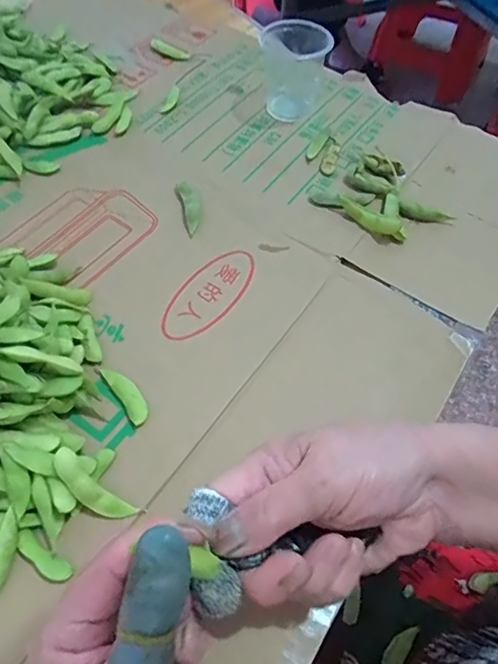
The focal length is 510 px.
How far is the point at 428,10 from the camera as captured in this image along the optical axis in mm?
1562

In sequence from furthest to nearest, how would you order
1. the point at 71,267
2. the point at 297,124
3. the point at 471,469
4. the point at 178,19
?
the point at 178,19
the point at 297,124
the point at 71,267
the point at 471,469

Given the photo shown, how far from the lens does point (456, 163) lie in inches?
18.44

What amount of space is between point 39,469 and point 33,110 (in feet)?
1.09

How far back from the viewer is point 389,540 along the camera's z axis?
0.24 m

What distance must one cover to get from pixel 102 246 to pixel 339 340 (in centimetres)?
19.9

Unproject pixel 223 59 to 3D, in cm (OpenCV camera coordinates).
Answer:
(-2.7, -28.6, 53.7)

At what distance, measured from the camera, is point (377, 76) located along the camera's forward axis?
1.63 meters

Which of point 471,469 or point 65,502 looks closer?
point 471,469

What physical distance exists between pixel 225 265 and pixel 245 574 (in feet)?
0.77

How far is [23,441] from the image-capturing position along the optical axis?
28.8 centimetres

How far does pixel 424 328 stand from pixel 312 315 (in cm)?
8.2

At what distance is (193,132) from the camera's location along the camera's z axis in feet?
1.57

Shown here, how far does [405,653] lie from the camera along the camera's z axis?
424 mm

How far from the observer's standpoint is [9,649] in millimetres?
255

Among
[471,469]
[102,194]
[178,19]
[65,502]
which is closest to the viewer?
[471,469]

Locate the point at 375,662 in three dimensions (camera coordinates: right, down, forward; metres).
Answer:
(0.110, 0.287, 0.445)

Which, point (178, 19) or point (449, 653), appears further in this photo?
point (178, 19)

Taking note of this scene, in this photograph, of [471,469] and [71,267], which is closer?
[471,469]

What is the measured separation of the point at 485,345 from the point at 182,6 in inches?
38.85

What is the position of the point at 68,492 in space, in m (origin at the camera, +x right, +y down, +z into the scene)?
(-0.099, 0.088, 0.280)

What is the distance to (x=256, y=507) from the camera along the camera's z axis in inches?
8.81

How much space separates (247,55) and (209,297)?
305mm
